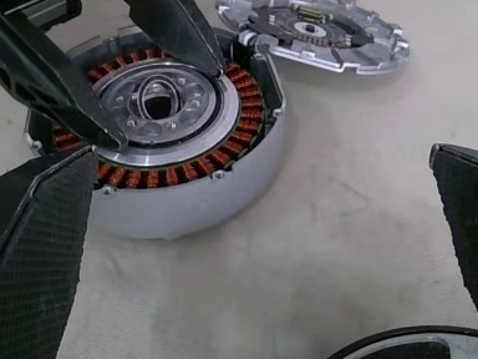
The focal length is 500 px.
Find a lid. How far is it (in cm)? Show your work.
Pixel: (308, 26)
Endpoints: (216, 1), (409, 53)
Size in the image = sqrt((409 - 216)**2 + (53 - 1)**2) = 200 px
True size ~ 9.2 cm
Distance = focal length * true size / size in the image = 500 * 9.2 / 200 = 23.0 cm
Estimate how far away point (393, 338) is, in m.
0.133
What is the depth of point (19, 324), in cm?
6.5
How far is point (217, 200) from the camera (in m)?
0.160
